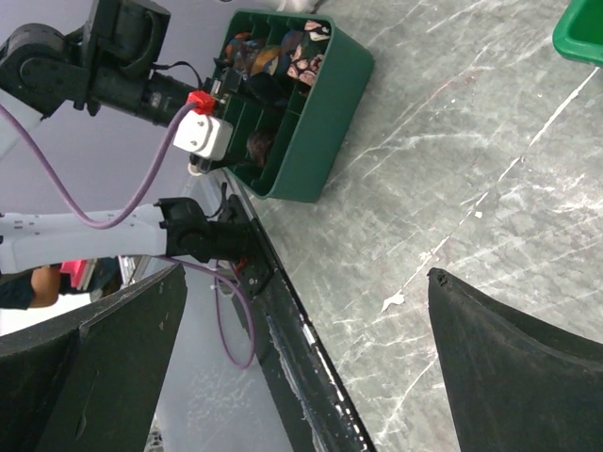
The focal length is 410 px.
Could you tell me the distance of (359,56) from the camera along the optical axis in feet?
1.642

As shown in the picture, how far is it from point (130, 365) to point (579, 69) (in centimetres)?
39.8

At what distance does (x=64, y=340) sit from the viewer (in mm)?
83

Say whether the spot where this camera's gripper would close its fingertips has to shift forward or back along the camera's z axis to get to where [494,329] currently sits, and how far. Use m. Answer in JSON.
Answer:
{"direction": "back", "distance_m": 0.061}

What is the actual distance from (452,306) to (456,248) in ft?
0.991

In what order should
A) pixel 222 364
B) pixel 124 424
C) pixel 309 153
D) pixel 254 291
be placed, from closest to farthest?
pixel 124 424 < pixel 309 153 < pixel 254 291 < pixel 222 364

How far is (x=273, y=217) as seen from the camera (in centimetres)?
65.4

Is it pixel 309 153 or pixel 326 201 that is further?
pixel 326 201

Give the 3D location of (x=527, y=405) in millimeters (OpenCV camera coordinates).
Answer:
(43, 34, 75)

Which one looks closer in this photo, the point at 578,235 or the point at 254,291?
the point at 578,235

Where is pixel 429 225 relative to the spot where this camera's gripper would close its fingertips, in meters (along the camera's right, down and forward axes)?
(0.134, -0.018, 0.278)

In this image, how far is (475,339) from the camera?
10.0 cm

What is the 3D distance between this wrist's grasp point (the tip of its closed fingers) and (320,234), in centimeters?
41.1

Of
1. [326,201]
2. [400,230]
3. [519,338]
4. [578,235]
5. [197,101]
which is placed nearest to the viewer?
[519,338]

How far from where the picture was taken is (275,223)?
648 millimetres

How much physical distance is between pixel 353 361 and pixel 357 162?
0.807ft

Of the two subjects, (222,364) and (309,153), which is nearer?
(309,153)

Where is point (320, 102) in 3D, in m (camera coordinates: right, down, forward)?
(0.024, -0.150, 0.495)

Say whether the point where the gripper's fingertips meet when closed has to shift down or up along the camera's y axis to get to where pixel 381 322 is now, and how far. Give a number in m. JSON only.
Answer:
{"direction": "down", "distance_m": 0.091}

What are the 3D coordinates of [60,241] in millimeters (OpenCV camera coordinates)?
(-295, 19, 513)

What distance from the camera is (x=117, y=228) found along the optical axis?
0.552 m

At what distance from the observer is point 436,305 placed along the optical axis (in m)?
0.134

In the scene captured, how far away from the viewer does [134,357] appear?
0.362ft

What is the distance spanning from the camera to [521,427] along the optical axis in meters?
0.077

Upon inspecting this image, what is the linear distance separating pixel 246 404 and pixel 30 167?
566 millimetres

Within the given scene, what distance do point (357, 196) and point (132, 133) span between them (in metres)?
0.507

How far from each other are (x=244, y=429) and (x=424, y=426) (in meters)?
0.329
